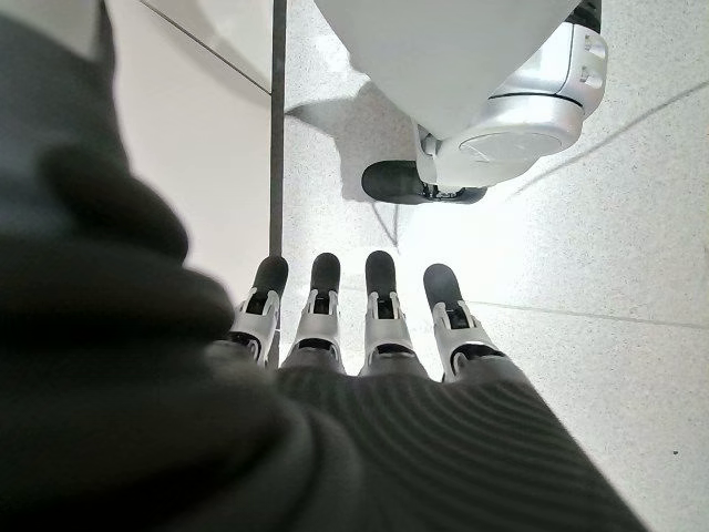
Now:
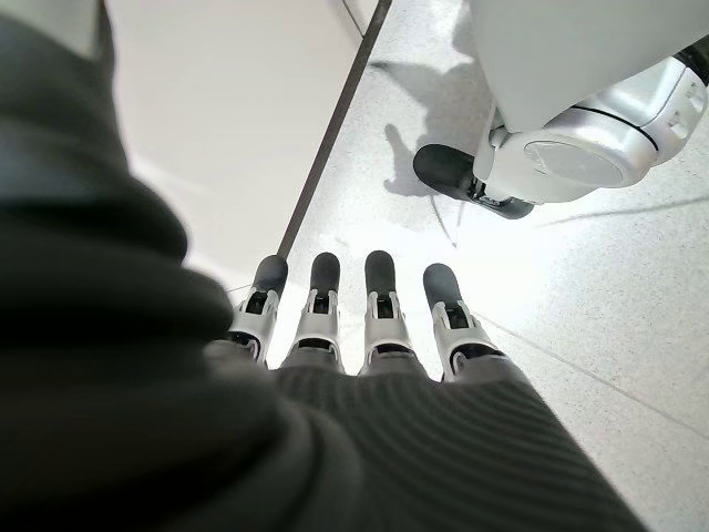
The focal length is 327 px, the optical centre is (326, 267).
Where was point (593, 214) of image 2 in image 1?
[545, 173]
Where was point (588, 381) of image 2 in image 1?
[610, 324]
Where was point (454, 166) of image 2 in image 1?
[401, 176]
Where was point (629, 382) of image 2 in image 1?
[647, 309]
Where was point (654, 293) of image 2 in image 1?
[629, 219]
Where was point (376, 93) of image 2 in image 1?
[303, 138]
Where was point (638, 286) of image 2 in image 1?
[613, 218]
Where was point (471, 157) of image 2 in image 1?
[412, 163]
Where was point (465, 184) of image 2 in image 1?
[418, 188]
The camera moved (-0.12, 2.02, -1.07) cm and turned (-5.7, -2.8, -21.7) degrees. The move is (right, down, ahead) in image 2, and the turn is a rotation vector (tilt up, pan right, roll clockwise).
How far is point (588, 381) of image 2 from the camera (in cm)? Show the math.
Match in image 1: (610, 324)
Lens distortion: small
Without the rotation = (610, 324) rotated by (5.7, 2.8, 21.7) degrees = (594, 398)
Disparity in y = 398 − 381 = 17 px
Pixels from centre = 398 − 267 = 131 px
Depth = (focal length × move down − pixels from centre × move ahead) ÷ disparity = (327 × 2.02 − 131 × (-1.07)) ÷ 17 = (660.54 − (-140.17)) ÷ 17 = 800.71 ÷ 17 = 47.1 cm
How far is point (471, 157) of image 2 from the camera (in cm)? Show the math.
Match in image 1: (412, 163)
Lens distortion: small
Without the rotation = (412, 163) rotated by (5.7, 2.8, 21.7) degrees = (473, 169)
Disparity in y = 169 − 157 = 12 px
Pixels from centre = 169 − 267 = -98 px
Depth = (focal length × move down − pixels from centre × move ahead) ÷ disparity = (327 × 2.02 − (-98) × (-1.07)) ÷ 12 = (660.54 − 104.86) ÷ 12 = 555.68 ÷ 12 = 46.3 cm
